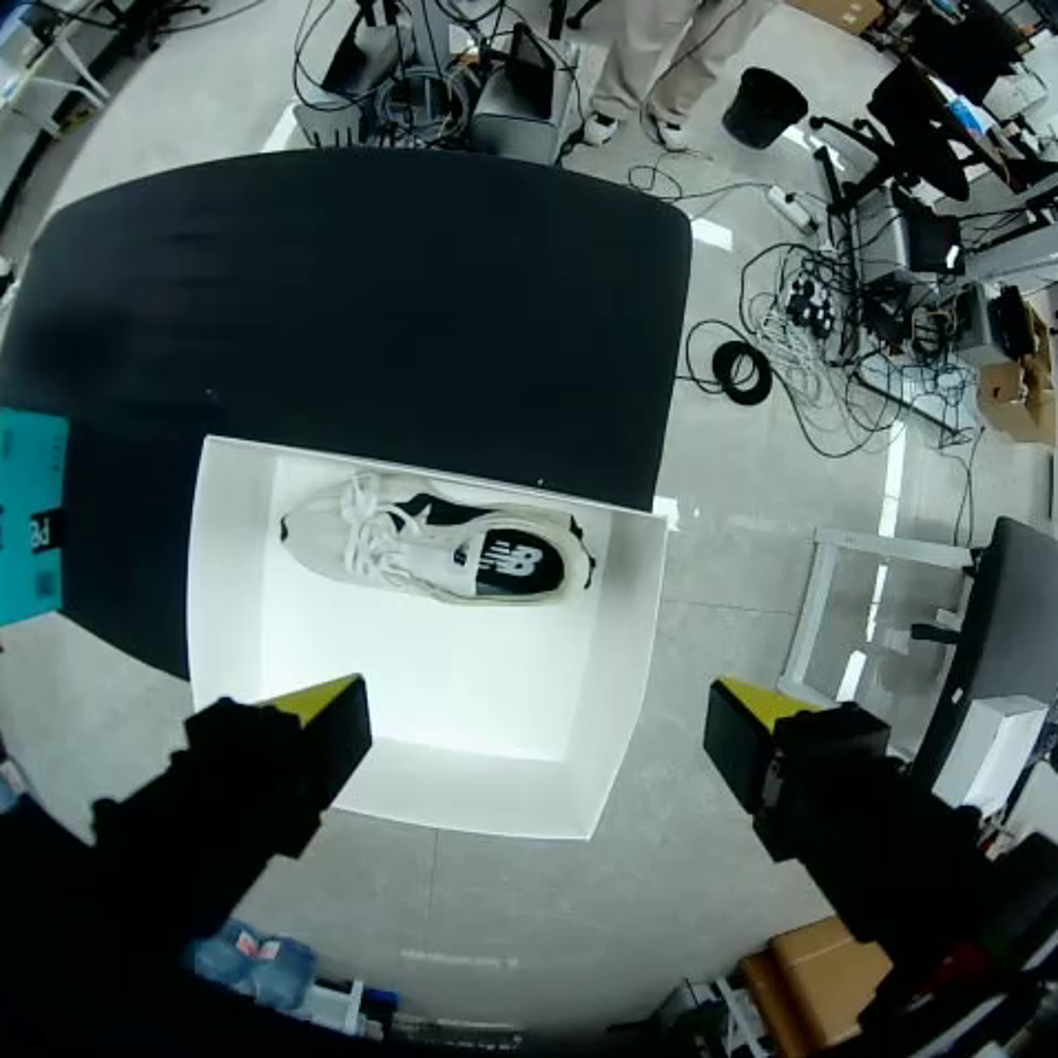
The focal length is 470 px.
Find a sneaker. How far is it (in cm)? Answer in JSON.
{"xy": [386, 532], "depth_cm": 38.3}
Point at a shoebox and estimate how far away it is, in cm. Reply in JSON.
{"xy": [505, 707], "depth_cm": 48.1}
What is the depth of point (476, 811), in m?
0.38
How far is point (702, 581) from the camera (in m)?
1.30
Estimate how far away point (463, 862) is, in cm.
131.6
